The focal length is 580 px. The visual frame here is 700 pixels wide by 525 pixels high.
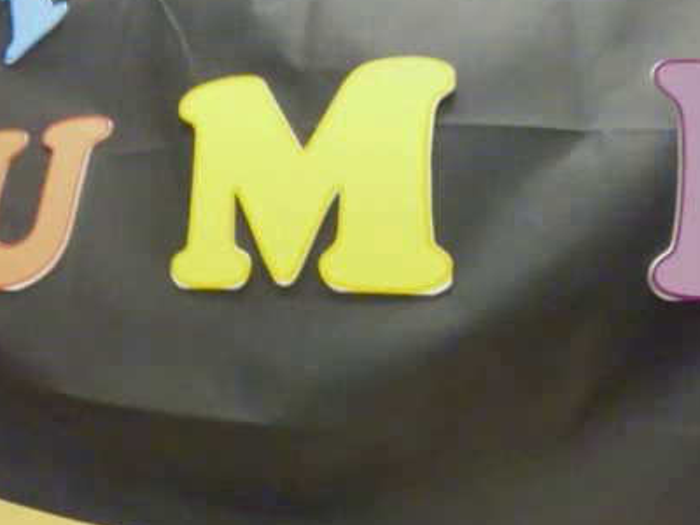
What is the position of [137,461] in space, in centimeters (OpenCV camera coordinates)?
(-28.6, 28.3, 65.6)

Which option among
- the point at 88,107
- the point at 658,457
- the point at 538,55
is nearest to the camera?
the point at 658,457

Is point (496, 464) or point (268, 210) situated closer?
point (496, 464)

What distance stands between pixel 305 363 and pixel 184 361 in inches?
6.07

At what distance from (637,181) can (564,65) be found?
0.179 metres

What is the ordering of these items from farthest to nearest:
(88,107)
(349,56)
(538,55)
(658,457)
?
(88,107) > (349,56) > (538,55) > (658,457)

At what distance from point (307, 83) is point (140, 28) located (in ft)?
1.098

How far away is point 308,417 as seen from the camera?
599 mm

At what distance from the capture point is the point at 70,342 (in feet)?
2.236

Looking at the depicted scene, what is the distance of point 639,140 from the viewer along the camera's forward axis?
53.0cm

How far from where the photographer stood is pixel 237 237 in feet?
2.144

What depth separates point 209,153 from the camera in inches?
26.86

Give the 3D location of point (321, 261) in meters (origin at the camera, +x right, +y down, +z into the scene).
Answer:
(-0.032, -0.002, 0.620)

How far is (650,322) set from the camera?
51.9 centimetres

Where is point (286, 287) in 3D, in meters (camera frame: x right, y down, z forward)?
(-0.072, 0.031, 0.627)

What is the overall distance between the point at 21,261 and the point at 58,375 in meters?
0.203

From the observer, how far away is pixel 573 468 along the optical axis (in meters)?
0.536

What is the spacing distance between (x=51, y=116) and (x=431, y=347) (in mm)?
709

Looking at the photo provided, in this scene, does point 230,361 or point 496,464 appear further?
point 230,361

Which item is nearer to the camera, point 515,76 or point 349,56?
point 515,76

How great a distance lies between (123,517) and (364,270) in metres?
0.509

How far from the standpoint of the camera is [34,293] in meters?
0.708

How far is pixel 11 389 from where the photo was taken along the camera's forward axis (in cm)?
70.1
